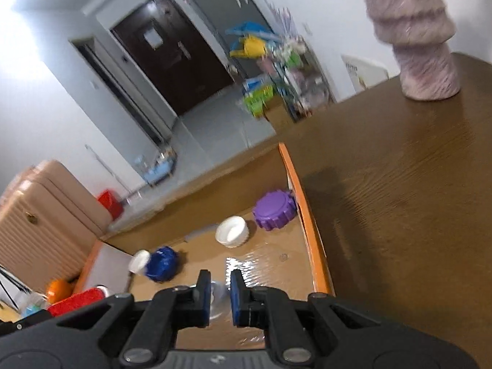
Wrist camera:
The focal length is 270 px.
If the blue lid located at (x=162, y=264) is to end up where the purple lid located at (x=275, y=210) is now, must it go left or right in the camera view?

right

To touch the blue lid located at (x=162, y=264) and then the purple lid located at (x=275, y=210), should the gripper travel to the right or left?

right

